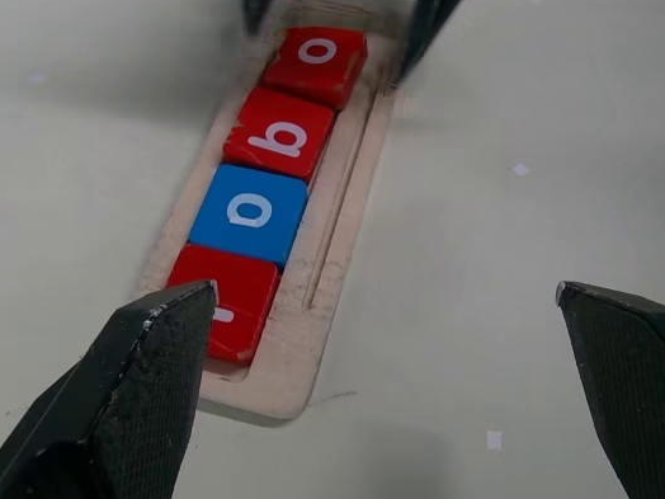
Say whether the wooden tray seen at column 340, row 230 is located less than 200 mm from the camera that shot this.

yes

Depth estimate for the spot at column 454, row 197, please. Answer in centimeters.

approx. 17.3 cm

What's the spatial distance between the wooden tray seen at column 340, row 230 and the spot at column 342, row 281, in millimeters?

approx. 17 mm

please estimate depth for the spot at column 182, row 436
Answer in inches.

approx. 3.3 in

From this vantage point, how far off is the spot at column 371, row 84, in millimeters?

approx. 192 mm

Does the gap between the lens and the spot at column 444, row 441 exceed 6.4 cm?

yes

